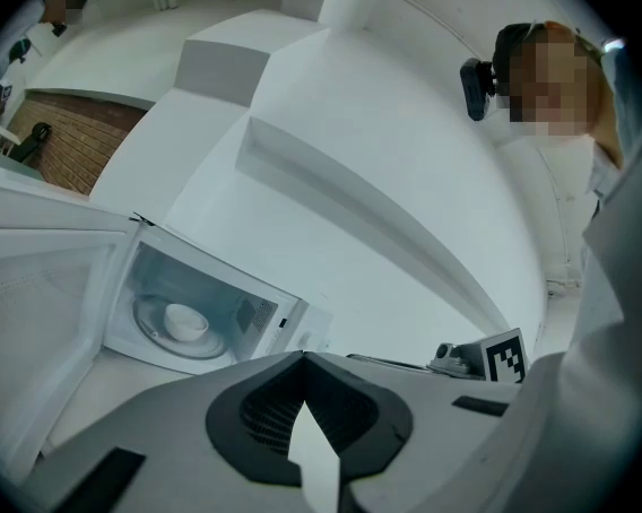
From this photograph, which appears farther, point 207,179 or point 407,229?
point 407,229

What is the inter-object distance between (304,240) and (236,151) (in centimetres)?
43.2

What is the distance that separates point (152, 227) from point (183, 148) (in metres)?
0.39

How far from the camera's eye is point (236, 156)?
0.56m

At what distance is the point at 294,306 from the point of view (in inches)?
14.16

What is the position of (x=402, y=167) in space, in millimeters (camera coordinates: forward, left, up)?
(646, -350, 375)

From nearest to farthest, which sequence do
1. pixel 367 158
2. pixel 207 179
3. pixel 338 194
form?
pixel 207 179 → pixel 367 158 → pixel 338 194

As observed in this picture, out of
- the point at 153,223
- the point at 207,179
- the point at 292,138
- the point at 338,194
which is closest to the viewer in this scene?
the point at 153,223

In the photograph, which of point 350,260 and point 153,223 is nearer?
point 153,223

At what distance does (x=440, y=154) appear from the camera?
0.75 metres

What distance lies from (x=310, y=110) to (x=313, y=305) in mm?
694

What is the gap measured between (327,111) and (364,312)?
0.85 metres

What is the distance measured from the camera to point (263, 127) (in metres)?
0.51

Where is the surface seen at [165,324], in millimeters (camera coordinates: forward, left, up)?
(244, 306, -135)

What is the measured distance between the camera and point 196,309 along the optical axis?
439 mm

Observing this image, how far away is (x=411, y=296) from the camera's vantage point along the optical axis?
2.653ft

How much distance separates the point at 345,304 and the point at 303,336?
37.6 cm

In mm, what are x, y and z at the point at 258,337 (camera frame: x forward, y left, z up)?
(331, 134, -176)

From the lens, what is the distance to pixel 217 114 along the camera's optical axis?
409 mm

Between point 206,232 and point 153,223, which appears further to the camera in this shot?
point 206,232

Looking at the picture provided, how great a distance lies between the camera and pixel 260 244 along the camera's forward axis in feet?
1.99

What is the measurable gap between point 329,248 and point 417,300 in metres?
0.56

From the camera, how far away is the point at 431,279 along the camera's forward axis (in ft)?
2.81
